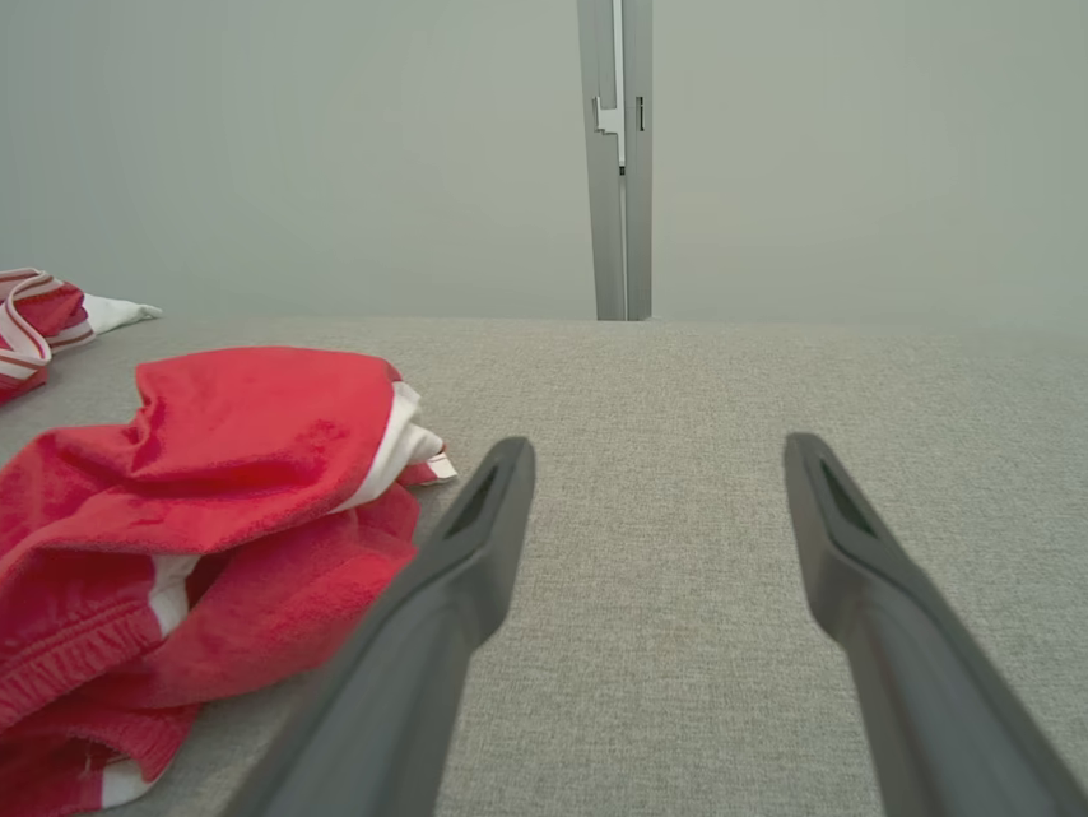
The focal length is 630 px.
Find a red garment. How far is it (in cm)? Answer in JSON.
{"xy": [173, 551], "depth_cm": 16.4}
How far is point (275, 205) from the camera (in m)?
0.743
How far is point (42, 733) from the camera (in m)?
0.167
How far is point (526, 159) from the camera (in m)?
0.701
